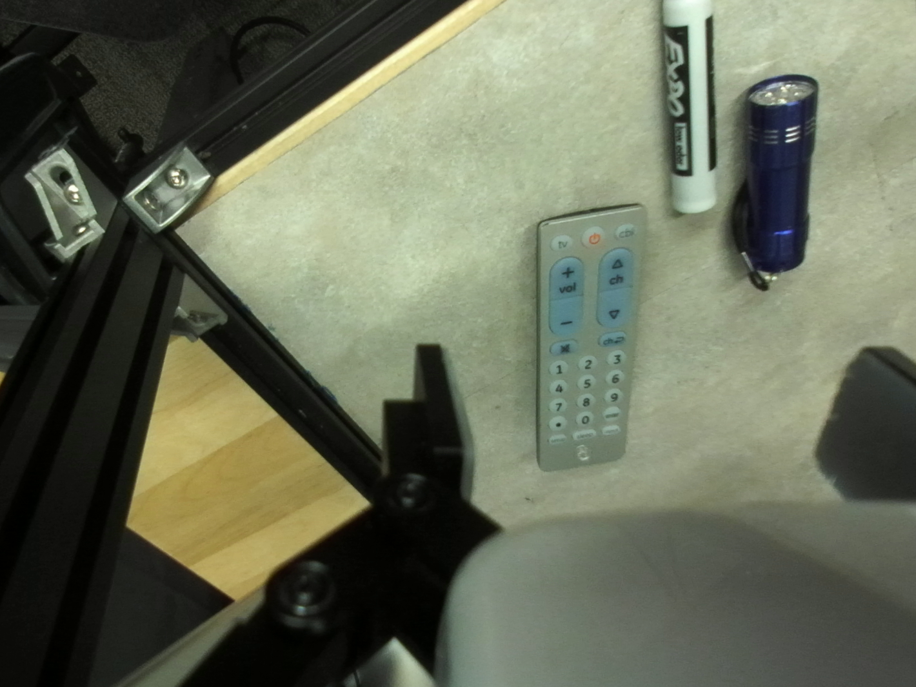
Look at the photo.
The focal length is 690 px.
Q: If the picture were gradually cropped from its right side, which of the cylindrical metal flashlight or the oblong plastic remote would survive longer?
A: the oblong plastic remote
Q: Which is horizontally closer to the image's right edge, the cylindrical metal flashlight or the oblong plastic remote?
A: the cylindrical metal flashlight
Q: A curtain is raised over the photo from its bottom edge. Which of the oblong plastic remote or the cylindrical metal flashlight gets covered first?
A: the oblong plastic remote
